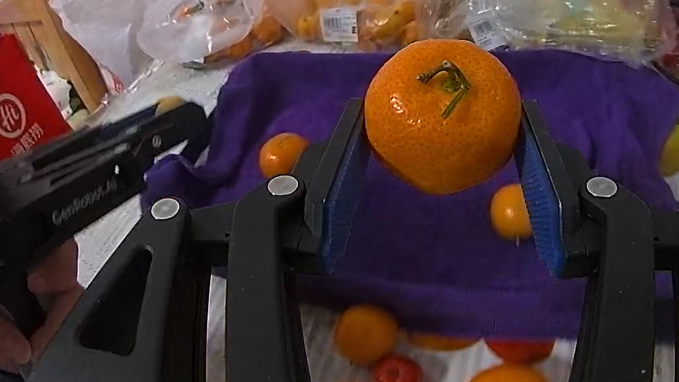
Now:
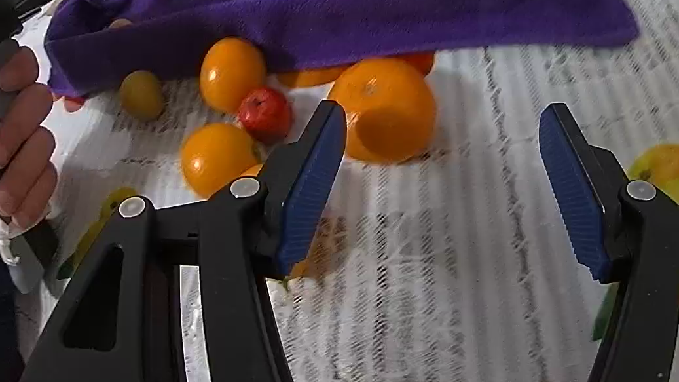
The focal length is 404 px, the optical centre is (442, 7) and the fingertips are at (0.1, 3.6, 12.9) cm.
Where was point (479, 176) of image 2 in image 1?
out of view
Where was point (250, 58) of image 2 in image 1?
[382, 322]
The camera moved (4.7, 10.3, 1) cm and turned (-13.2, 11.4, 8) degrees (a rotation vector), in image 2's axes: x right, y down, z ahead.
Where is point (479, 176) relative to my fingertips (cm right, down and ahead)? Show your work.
Match in image 1: out of view, so can't triangulate
Depth by eye ≈ 13.8 cm
Right of the camera ≈ 1.4 cm
Down from the camera ≈ 6.2 cm
Offset = (right, down, depth) - fingertips = (1.4, 6.2, 13.8) - (0.1, 3.6, 12.9) = (1.3, 2.6, 0.9) cm
Between the fingers? no
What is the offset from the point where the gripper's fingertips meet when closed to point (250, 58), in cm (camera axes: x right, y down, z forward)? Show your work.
Match in image 1: (382, 322)
Lens distortion: too large to triangulate
Depth by eye ≈ 16.8 cm
Right of the camera ≈ -8.7 cm
Down from the camera ≈ 2.3 cm
Offset = (right, down, depth) - fingertips = (-8.7, 2.3, 16.8) - (0.1, 3.6, 12.9) = (-8.8, -1.3, 3.9) cm
Between the fingers? no
